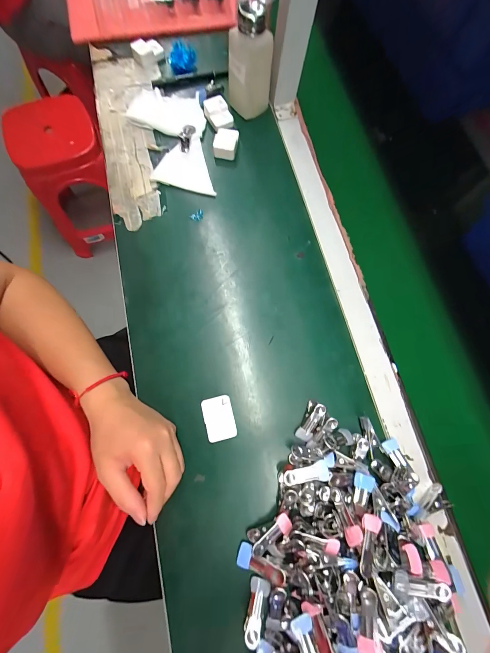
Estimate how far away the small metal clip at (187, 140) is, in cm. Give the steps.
Endpoints: (191, 125), (182, 152)
Real size ≈ 4.8 cm
Apparent size = √((191 - 182)² + (152 - 125)²) = 28 px
Focal length ≈ 270 px
Depth = focal length × real size / apparent size = 270 × 4.8 / 28 = 46.3 cm
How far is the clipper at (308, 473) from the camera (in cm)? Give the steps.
Endpoints: (281, 478), (329, 470)
Real size ≈ 5.6 cm
Apparent size = √((329 - 281)² + (478 - 470)²) = 49 px
Depth = focal length × real size / apparent size = 270 × 5.6 / 49 = 30.9 cm
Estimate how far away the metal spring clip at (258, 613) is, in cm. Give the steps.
Endpoints: (261, 578), (250, 651)
Real size ≈ 7.8 cm
Apparent size = √((261 - 250)² + (651 - 578)²) = 74 px
Depth = focal length × real size / apparent size = 270 × 7.8 / 74 = 28.5 cm
